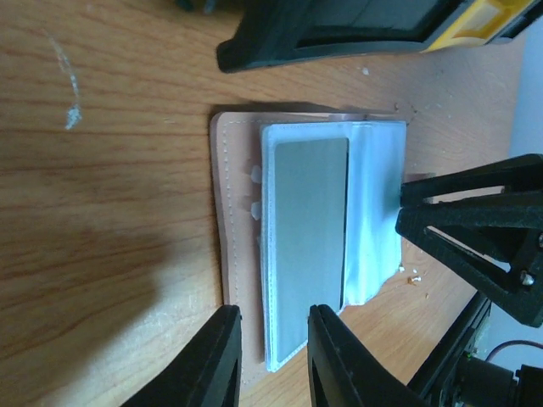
Measured left/right from the fingertips, the card holder at (331, 245) sits 0.026 meters right.
The card holder at (331, 245) lies ahead of the gripper tips, along the gripper axis, by 0.057 meters.
